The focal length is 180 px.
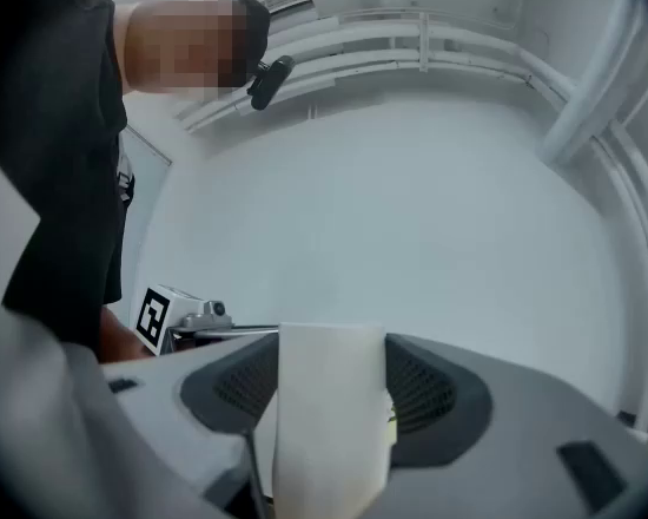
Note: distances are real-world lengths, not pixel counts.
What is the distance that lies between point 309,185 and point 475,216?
0.884 m

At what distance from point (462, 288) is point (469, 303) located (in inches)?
2.84

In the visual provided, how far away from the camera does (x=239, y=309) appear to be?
34.36 inches

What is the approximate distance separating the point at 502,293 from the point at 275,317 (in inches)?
40.67

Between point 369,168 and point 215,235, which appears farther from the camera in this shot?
point 215,235

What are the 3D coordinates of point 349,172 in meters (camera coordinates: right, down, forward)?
(0.134, -0.479, 0.910)

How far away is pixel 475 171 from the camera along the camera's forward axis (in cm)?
68.7

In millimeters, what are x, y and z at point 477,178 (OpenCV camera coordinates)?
(796, -418, 677)

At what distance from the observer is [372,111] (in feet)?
3.221

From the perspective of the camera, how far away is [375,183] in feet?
2.786

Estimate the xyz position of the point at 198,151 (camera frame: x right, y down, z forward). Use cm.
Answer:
(-113.8, -93.2, 126.8)

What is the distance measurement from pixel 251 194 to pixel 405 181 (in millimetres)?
923

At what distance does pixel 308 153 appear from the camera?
103.5 centimetres

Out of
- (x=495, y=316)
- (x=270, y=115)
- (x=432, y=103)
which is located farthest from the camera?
(x=270, y=115)

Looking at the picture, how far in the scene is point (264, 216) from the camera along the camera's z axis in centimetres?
98.2

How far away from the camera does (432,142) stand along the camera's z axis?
2.621ft

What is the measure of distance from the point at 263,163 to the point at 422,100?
48.77 inches

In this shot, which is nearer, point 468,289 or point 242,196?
point 468,289

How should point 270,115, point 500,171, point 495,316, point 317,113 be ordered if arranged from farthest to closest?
point 270,115 → point 317,113 → point 500,171 → point 495,316

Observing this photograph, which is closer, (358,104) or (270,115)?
(358,104)

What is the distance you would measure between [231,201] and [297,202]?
1.656 feet

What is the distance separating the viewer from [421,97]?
0.892 m

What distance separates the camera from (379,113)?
95.9cm
